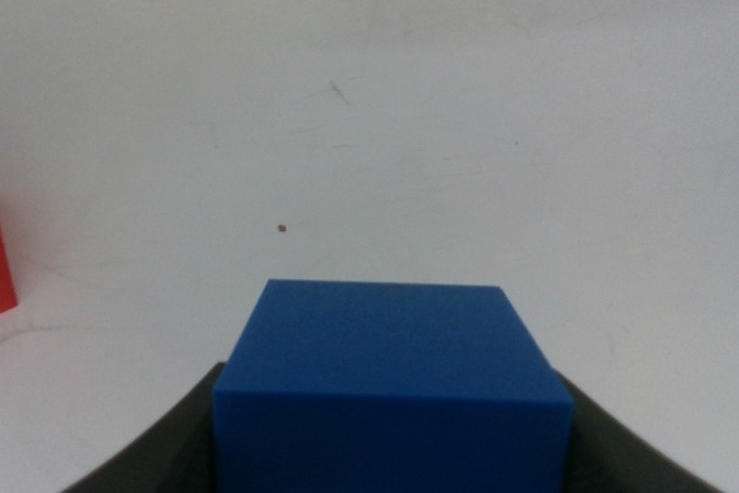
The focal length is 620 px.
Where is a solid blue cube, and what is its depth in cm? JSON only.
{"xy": [390, 389], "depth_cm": 8.7}
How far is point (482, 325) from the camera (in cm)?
12.3
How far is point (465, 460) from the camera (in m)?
0.087
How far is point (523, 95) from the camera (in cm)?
25.2
